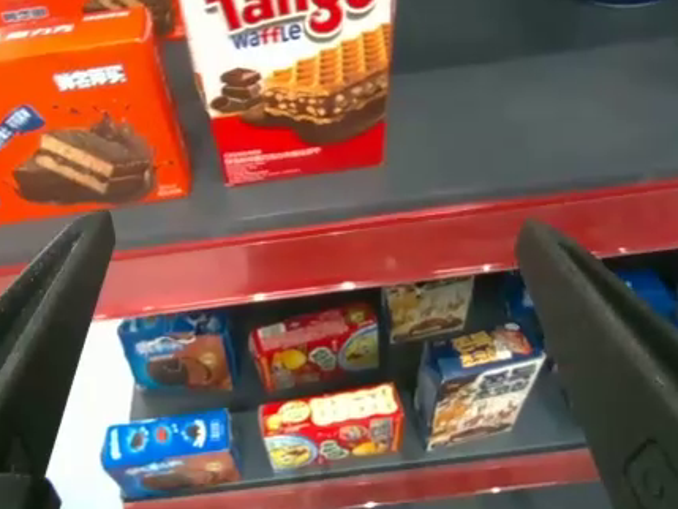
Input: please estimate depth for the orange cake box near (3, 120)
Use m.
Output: It's roughly 0.23 metres from the lens.
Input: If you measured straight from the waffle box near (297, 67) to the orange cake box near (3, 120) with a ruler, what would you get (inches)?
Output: The distance is about 6 inches.
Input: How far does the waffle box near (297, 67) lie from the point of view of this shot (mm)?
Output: 244 millimetres or so.
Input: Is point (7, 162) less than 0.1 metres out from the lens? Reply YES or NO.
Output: NO
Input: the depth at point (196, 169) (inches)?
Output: That's 12 inches.
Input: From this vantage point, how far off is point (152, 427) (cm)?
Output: Somewhere near 50 centimetres.
